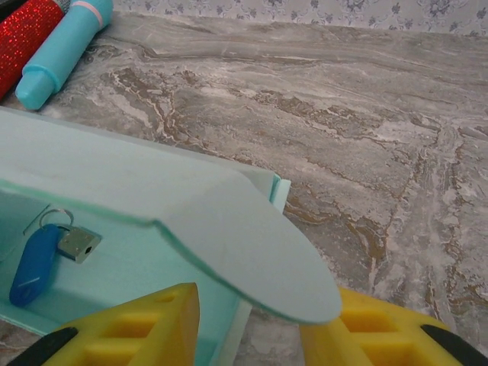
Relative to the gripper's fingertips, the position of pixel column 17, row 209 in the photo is higher.
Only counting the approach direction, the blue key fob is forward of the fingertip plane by 2.0 inches.
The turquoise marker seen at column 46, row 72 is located 11.5 inches from the end effector's fingertips.
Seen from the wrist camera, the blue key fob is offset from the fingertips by 4.5 inches left.
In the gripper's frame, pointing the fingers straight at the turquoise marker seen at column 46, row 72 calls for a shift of 7.2 inches left and 1.9 inches up.
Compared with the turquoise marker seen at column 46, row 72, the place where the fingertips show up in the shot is lower.
